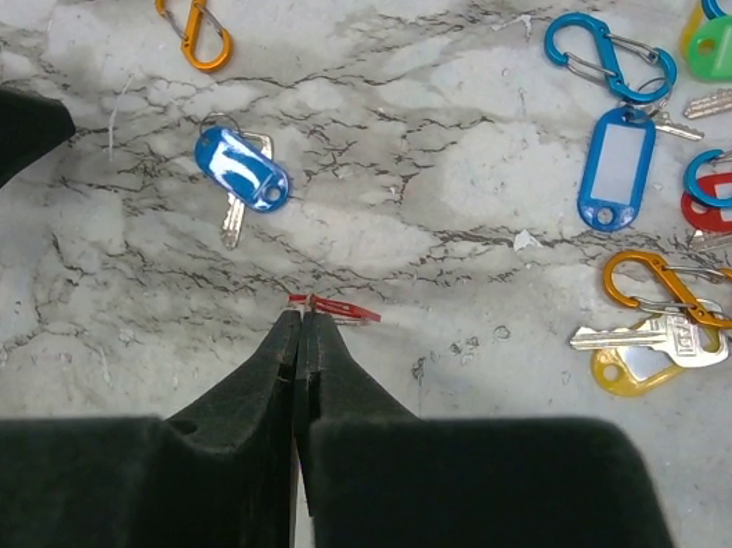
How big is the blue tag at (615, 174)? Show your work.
Real size ~ 4.8 cm
Edge pixels: (603, 230), (630, 108)
Apparent size = sqrt((630 - 603)**2 + (230 - 108)**2) = 125 px
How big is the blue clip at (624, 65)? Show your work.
Real size ~ 5.1 cm
Edge pixels: (547, 29), (669, 87)
Apparent size = sqrt((669 - 547)**2 + (87 - 29)**2) = 135 px
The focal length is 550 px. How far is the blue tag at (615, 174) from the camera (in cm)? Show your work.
Distance from the camera = focal length * real size / apparent size = 550 * 4.8 / 125 = 21.1 cm
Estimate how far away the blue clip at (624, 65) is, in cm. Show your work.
Distance from the camera = focal length * real size / apparent size = 550 * 5.1 / 135 = 20.8 cm
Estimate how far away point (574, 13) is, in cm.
21.5
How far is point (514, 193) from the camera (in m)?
0.217
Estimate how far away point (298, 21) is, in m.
0.243
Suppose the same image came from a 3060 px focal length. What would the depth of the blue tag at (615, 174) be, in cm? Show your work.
Distance from the camera = focal length * real size / apparent size = 3060 * 4.8 / 125 = 117.5 cm
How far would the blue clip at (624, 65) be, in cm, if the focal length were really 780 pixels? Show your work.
Distance from the camera = focal length * real size / apparent size = 780 * 5.1 / 135 = 29.5 cm
